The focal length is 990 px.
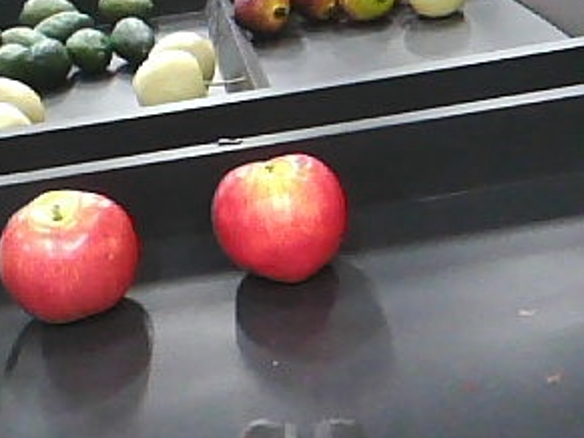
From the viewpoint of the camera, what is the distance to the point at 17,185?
32.18 inches

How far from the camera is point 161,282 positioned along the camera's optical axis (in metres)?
0.78

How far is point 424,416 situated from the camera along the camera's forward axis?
22.44 inches

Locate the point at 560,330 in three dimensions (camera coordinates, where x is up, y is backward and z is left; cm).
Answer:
(-7.2, -63.2, -17.1)

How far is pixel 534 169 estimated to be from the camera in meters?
0.85

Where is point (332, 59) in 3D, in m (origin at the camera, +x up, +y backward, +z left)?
(0.202, -1.264, -0.050)

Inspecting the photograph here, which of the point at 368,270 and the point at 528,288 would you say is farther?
the point at 368,270

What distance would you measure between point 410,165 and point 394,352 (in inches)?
9.56

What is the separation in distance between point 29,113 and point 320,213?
1.584 ft

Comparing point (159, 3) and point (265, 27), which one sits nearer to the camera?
point (265, 27)

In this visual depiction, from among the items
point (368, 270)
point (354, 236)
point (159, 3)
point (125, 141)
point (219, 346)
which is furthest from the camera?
point (159, 3)

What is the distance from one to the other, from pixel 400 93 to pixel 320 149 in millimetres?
149

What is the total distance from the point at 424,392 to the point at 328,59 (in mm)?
741

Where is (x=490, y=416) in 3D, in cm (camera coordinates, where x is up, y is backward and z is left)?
(-11.3, -56.1, -11.2)

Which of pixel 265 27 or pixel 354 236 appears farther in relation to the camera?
pixel 265 27

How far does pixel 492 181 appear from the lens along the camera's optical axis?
2.796 ft

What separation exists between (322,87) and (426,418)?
0.43 meters

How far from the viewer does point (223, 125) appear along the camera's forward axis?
0.93 meters

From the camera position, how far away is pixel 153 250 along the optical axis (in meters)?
0.83

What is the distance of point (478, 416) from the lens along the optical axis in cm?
56.2

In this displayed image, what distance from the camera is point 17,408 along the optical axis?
63.9cm

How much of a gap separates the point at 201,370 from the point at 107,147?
0.34 metres

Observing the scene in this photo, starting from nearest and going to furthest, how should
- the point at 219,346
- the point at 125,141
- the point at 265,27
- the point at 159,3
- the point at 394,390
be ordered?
the point at 394,390
the point at 219,346
the point at 125,141
the point at 265,27
the point at 159,3
